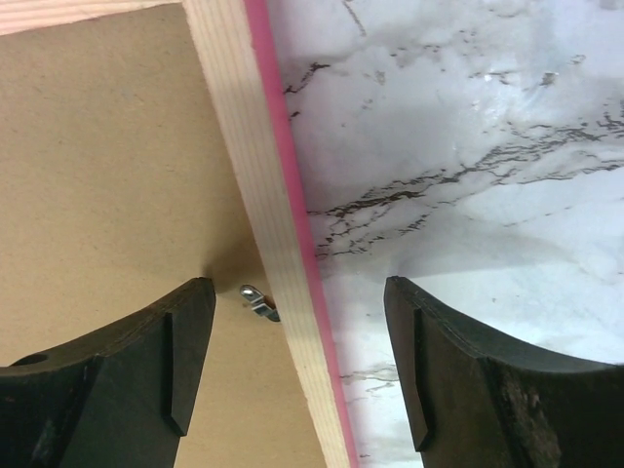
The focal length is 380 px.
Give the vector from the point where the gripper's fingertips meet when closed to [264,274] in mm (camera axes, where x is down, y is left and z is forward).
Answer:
(-4, 14, 3)

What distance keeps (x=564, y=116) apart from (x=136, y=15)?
0.412 feet

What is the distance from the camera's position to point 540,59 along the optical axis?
0.10 meters

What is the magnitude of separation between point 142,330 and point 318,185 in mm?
73

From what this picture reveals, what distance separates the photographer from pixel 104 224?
5.68 inches

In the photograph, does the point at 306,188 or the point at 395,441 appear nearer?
the point at 306,188

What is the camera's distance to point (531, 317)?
0.16m

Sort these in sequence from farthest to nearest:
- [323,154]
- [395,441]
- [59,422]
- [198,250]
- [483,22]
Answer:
1. [395,441]
2. [198,250]
3. [323,154]
4. [483,22]
5. [59,422]

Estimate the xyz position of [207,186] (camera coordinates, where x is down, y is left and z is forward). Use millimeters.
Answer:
(-17, 37, 132)

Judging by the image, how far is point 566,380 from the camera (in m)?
0.04

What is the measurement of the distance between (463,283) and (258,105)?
0.10 m

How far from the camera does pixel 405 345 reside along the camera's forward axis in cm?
12.5

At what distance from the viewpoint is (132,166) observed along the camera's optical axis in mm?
130

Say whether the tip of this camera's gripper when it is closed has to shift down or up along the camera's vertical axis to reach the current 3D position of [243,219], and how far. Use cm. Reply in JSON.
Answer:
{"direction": "up", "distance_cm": 2.5}

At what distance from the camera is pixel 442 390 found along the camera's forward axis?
9.0 cm

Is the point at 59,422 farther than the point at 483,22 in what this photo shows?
No

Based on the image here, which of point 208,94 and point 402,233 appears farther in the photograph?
point 402,233

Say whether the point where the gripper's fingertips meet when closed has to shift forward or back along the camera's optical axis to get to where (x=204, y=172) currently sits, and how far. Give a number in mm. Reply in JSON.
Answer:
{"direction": "back", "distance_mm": 20}

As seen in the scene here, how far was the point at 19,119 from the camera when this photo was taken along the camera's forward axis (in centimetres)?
12.4

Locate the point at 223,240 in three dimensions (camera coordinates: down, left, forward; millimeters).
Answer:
(2, 34, 144)

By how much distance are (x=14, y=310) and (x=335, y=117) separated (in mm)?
171

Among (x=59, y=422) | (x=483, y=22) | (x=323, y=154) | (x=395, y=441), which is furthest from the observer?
(x=395, y=441)

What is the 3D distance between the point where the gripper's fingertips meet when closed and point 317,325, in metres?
0.02

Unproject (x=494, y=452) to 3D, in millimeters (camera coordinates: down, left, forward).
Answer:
(39, -32, 67)

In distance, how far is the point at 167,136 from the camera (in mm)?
122

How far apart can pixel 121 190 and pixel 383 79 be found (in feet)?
0.32

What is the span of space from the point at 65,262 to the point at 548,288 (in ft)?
0.64
